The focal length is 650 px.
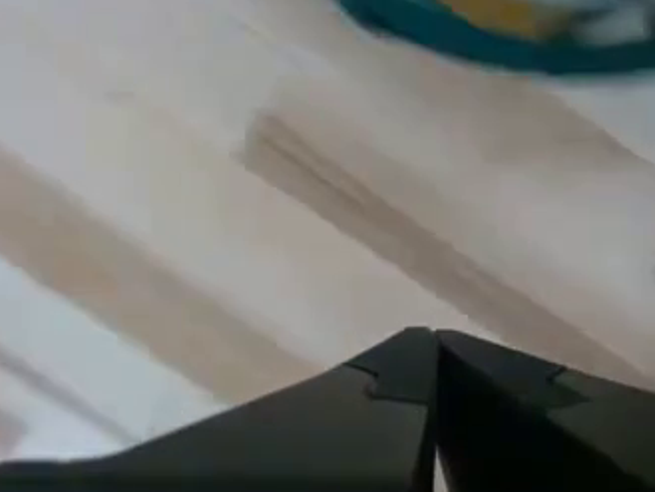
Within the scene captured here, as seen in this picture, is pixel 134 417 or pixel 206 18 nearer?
pixel 206 18

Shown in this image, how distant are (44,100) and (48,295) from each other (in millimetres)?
79

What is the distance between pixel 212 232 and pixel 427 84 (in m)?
0.101

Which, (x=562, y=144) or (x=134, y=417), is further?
(x=134, y=417)

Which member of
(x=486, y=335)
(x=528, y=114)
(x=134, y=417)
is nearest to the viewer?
(x=528, y=114)

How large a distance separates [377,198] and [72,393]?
15.7 cm

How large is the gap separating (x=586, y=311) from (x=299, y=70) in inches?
5.66

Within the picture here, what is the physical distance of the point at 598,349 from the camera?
25.0cm

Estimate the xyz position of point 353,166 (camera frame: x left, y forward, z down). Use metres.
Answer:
(-0.010, 0.247, -0.030)

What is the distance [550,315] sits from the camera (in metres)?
0.250

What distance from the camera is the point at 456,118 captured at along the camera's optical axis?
0.237 m

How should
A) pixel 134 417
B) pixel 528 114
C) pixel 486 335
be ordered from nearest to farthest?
pixel 528 114, pixel 486 335, pixel 134 417

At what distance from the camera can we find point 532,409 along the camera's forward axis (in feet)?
0.212

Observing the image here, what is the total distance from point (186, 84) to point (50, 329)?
0.119 m

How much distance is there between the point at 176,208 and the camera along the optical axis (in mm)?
260

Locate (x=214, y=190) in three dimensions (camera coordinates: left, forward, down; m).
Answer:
(0.043, 0.256, -0.022)

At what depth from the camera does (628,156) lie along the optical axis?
23.2cm

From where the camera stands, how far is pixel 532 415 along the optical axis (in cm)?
6.4

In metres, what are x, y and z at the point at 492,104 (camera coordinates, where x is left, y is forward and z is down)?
(-0.061, 0.234, -0.052)

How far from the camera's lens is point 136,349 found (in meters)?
0.277

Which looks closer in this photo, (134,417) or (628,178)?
(628,178)

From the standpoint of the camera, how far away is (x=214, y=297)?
0.876 ft

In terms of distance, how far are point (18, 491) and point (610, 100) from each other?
0.768ft
